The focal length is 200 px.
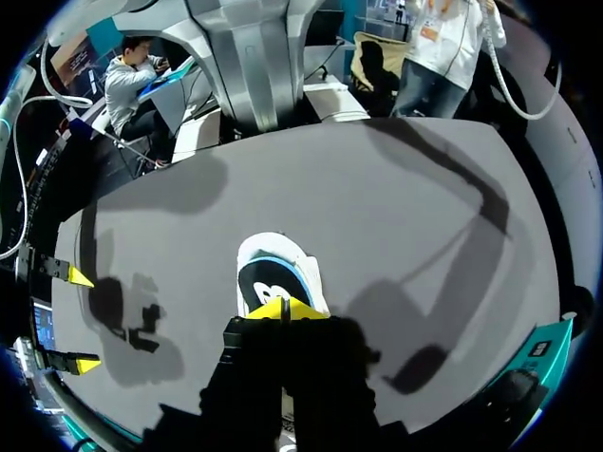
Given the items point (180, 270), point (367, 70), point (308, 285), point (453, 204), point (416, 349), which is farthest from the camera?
point (367, 70)

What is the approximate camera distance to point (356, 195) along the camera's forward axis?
306 mm

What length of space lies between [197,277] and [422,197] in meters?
0.384

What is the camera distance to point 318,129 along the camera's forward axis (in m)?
0.370

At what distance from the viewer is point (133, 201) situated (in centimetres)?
32.7

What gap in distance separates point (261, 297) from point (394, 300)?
187mm

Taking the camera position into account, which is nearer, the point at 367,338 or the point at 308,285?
the point at 308,285

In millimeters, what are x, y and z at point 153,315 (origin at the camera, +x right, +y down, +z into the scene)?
(-239, 147, 237)

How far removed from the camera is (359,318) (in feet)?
0.772

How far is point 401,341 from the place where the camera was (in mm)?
217

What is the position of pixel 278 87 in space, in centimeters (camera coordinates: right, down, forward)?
(-7.1, -45.4, 54.5)

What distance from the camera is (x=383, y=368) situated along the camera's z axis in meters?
0.204

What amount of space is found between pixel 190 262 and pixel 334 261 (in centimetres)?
21.6

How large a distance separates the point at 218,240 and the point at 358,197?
0.225 m

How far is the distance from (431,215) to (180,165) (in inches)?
19.19

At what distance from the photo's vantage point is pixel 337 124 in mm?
374

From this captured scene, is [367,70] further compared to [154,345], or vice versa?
[367,70]

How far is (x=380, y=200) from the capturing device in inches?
11.85

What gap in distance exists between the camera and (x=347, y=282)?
0.838 ft

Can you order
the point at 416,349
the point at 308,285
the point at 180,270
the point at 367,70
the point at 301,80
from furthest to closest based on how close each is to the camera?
the point at 367,70
the point at 301,80
the point at 180,270
the point at 416,349
the point at 308,285

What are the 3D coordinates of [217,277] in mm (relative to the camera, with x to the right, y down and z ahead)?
(-119, 74, 263)

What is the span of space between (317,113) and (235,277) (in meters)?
0.698

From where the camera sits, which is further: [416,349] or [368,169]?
[368,169]
